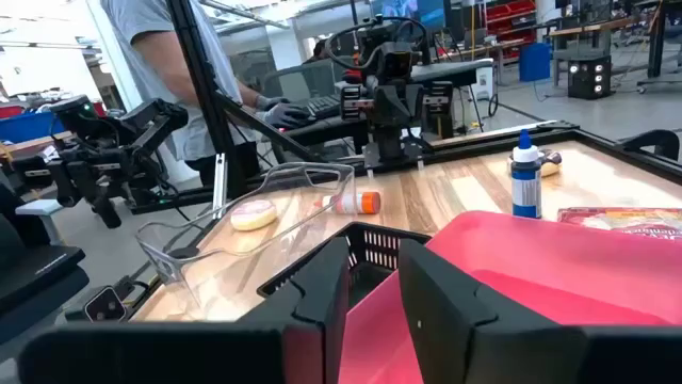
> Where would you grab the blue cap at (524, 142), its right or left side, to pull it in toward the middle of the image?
left
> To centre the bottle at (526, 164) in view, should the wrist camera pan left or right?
right
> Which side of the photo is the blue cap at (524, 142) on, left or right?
right
